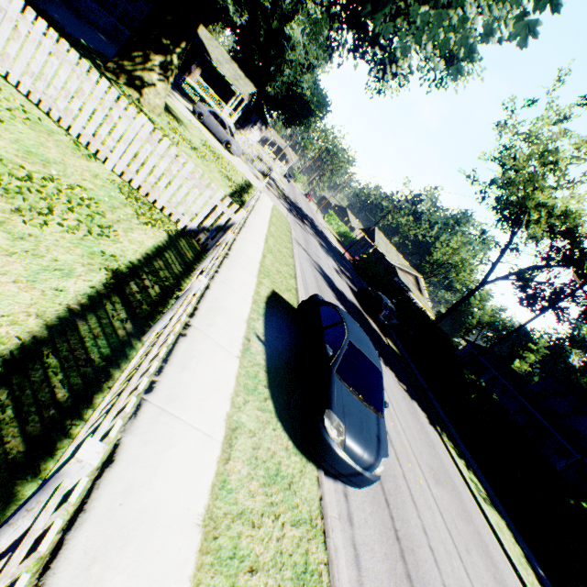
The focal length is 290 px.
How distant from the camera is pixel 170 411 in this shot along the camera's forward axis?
3.60 m

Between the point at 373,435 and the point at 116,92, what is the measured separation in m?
8.64

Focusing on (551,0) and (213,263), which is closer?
(213,263)

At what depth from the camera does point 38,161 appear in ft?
16.9

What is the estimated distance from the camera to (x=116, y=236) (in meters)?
5.38

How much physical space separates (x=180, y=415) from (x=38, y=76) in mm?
9467

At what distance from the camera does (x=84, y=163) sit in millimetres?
6266

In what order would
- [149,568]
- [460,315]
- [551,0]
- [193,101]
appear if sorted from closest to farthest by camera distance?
[149,568], [551,0], [193,101], [460,315]

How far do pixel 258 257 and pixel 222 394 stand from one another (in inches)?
267

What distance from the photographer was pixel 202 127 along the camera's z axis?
920 inches

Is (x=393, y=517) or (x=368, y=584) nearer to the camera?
(x=368, y=584)

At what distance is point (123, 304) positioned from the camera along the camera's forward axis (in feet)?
14.2

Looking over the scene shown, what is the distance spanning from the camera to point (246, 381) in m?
5.13

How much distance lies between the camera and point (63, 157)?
5.83 m

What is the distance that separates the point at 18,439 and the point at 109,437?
144 centimetres

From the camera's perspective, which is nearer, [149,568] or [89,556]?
[89,556]

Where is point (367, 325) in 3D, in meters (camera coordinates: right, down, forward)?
(4.61, 1.98, 18.34)

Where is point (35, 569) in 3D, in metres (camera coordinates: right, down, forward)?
(-1.75, 1.87, 1.99)

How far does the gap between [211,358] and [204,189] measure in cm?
434

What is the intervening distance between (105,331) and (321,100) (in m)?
48.0

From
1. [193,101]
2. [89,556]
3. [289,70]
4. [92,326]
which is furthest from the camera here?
[289,70]

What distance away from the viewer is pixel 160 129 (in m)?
12.8

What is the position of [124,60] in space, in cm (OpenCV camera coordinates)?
(-751, -1036, 1303)
